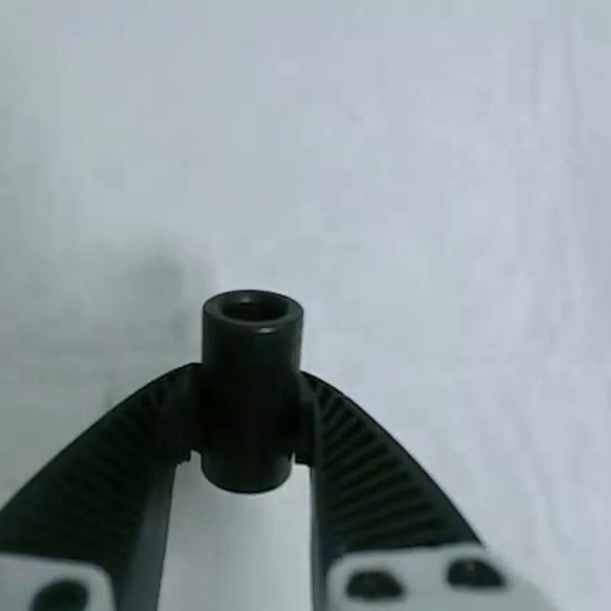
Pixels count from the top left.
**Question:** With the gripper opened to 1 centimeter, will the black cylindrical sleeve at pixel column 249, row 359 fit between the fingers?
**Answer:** No

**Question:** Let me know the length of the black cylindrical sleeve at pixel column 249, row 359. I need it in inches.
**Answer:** 1.7 inches

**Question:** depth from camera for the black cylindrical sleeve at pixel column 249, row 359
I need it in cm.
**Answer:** 11.7 centimeters

